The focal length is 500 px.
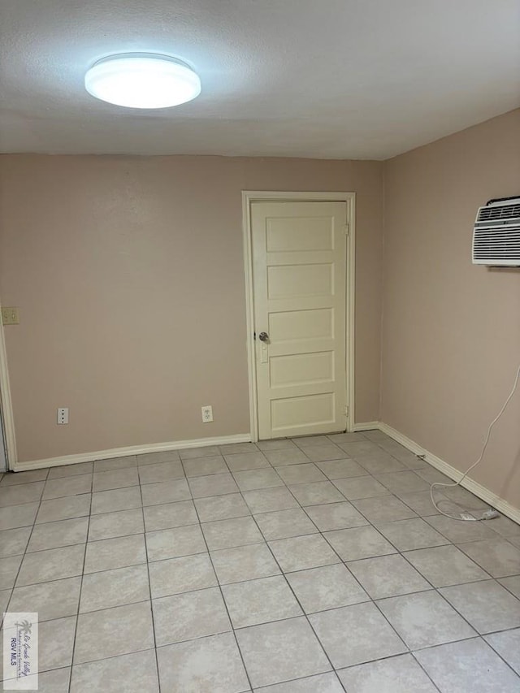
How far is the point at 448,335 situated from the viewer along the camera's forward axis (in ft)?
11.0

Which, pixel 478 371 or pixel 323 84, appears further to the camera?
pixel 478 371

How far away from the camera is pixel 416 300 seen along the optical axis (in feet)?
12.2

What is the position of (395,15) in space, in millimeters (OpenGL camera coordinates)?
(431, 1057, -1592)

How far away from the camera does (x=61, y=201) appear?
3.51 m

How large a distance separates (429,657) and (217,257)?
9.39 ft

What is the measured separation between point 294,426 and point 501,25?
3.13 m

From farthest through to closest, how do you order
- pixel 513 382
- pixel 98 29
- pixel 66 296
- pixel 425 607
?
pixel 66 296 → pixel 513 382 → pixel 425 607 → pixel 98 29

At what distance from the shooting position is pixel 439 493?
3.19 m

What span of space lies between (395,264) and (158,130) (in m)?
2.09

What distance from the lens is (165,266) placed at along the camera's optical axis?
3756mm

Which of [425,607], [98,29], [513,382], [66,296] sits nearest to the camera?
[98,29]

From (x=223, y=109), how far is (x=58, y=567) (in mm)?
2467

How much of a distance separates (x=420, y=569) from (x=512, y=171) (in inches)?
83.8

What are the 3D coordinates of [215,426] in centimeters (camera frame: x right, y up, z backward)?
(-36, -65, -406)

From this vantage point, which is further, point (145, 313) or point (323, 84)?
point (145, 313)

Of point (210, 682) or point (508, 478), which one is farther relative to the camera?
point (508, 478)

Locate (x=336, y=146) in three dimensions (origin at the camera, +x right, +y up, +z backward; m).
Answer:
(0.53, 1.39, -3.46)

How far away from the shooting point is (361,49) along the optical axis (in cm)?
186

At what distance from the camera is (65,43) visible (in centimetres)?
174

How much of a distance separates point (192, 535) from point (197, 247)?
207 centimetres

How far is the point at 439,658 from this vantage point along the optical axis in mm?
1893

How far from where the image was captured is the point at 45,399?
145 inches
